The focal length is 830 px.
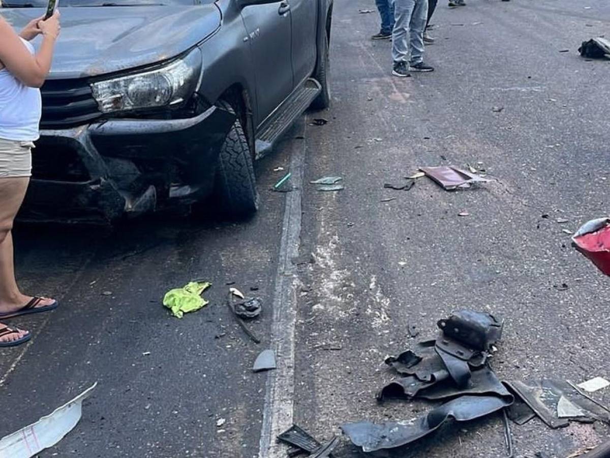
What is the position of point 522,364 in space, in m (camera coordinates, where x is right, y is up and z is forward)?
(0.91, -0.57, 3.48)

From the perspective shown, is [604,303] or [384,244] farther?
[384,244]

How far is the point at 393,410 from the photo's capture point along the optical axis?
324 centimetres

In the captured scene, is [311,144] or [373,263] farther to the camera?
[311,144]

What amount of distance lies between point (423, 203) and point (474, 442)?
8.35ft

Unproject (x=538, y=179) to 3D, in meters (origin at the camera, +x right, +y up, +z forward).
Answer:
(1.60, 0.34, 5.69)

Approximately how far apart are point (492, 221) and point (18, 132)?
277 centimetres

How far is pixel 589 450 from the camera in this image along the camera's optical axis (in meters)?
2.94

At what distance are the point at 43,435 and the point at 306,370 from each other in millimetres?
1088

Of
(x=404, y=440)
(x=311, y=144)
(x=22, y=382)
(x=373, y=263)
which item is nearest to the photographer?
(x=404, y=440)

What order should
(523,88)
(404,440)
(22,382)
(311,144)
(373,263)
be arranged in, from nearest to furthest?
(404,440) → (22,382) → (373,263) → (311,144) → (523,88)

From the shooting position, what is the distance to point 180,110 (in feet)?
13.9

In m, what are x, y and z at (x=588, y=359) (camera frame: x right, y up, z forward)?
(1.19, -0.54, 3.49)

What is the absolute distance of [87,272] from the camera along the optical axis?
4.60 metres

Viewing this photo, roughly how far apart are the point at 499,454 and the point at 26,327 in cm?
235

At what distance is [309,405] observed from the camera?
10.8ft

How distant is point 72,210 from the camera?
167 inches

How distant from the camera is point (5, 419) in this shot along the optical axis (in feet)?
10.9

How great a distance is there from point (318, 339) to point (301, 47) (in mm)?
3273

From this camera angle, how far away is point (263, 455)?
303cm

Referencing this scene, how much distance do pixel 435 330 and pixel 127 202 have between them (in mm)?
1674

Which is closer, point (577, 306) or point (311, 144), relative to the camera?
point (577, 306)

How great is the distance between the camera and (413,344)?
12.1 feet
